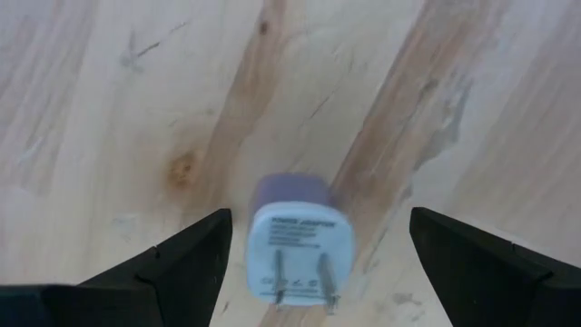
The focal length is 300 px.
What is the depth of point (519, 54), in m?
0.10
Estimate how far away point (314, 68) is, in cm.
9.8
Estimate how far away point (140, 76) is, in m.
0.10
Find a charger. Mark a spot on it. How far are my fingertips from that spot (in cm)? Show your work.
Where the fingertips would meet: at (320, 218), depth ≈ 11.0 cm
Charger: at (301, 239), depth ≈ 7.7 cm
Ahead = object depth − fingertip depth = 7.7 − 11.0 = -3.3 cm
Right of the fingertips ≈ -0.8 cm
Down from the fingertips ≈ 0.0 cm
Distance = √(ahead² + right² + down²) = √((-3.3)² + (-0.8)² + 0.0²) = 3.4 cm
